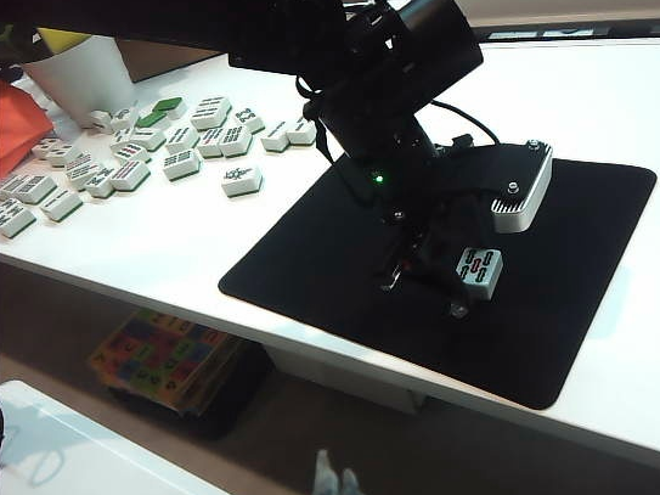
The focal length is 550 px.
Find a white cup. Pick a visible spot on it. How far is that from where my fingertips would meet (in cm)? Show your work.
Where the fingertips would meet: pixel (338, 488), depth ≈ 9.6 cm
White cup: pixel (84, 69), depth ≈ 90.6 cm
Ahead = object depth - fingertip depth = 90.6 - 9.6 = 81.0 cm
Right of the fingertips ≈ -48.9 cm
Down from the fingertips ≈ -36.9 cm
Straight-line distance = sqrt(ahead^2 + right^2 + down^2) = sqrt(81.0^2 + (-48.9)^2 + (-36.9)^2) = 101.6 cm
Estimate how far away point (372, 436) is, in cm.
130.2
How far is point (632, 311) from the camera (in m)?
0.43
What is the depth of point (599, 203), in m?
0.53
